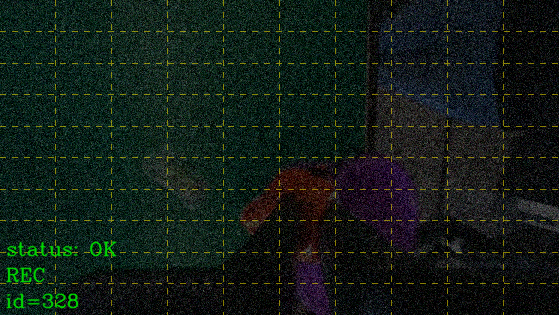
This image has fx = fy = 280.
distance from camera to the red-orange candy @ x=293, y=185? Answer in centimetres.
The range from the camera to the red-orange candy @ x=293, y=185 is 10.9 cm.

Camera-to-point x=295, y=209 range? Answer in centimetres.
Point x=295, y=209 is at a depth of 9.2 cm.

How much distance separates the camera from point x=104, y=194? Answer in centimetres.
From where the picture was taken, point x=104, y=194 is about 27.7 cm away.

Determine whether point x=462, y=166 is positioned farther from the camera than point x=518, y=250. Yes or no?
yes

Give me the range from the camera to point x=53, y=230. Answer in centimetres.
The camera's distance to point x=53, y=230 comes out to 26.1 cm.

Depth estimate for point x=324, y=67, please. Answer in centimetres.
The camera is separated from point x=324, y=67 by 38.1 cm.

